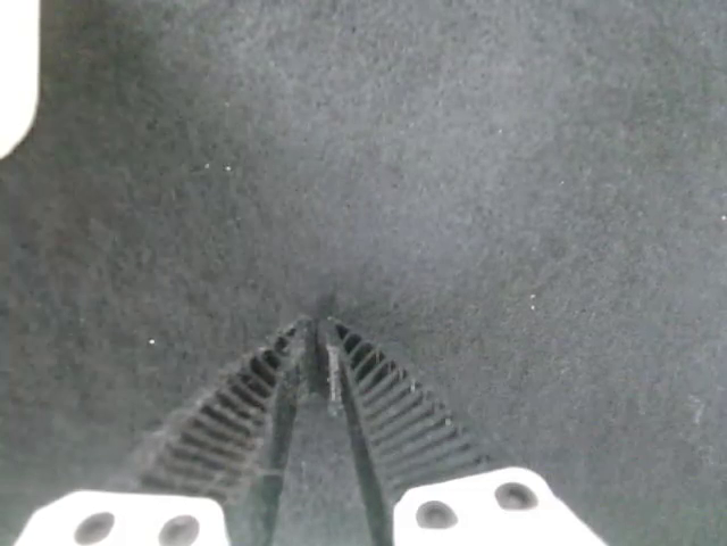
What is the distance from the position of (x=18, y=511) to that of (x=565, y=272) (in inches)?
5.66

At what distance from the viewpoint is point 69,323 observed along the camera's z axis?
11.9cm

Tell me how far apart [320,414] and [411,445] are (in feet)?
0.134

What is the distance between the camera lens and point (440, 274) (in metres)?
0.127

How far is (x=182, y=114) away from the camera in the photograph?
0.117 metres

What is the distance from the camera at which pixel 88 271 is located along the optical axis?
0.389 feet

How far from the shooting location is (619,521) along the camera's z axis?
0.137m

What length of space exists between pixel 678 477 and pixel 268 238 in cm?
12.5

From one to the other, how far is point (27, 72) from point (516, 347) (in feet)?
0.425

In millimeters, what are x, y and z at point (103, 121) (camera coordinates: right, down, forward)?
(-57, -32, 116)

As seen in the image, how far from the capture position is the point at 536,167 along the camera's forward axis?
0.126 m

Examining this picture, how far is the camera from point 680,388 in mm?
135

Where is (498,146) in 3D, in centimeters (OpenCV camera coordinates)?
(3.4, -2.9, 12.4)

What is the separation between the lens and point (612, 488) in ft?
0.447

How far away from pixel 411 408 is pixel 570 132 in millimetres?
78

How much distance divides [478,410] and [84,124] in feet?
0.378

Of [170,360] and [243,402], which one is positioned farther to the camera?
[170,360]

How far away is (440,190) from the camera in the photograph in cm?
12.4

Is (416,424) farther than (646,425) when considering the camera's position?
No

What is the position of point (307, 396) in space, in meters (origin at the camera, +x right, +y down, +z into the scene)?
(-0.012, 0.031, 0.122)

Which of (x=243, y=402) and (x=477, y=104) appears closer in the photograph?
(x=243, y=402)
